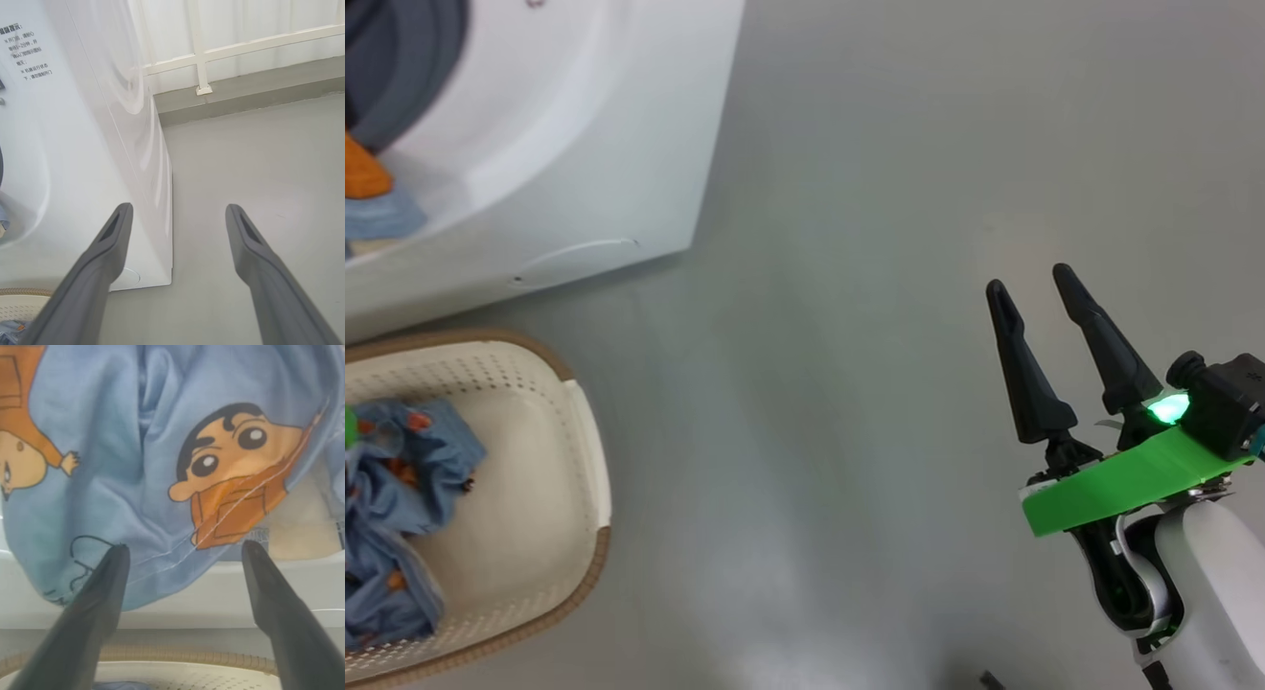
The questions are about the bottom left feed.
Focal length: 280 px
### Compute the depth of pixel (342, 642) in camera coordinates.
Approx. 15.4 inches.

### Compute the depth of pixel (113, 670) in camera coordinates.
Approx. 10.2 inches.

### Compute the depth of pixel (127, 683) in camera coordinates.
Approx. 11.3 inches.

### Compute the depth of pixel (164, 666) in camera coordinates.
Approx. 10.1 inches.

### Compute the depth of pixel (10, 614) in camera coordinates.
Approx. 9.6 inches.

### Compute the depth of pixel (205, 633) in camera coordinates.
Approx. 14.4 inches.

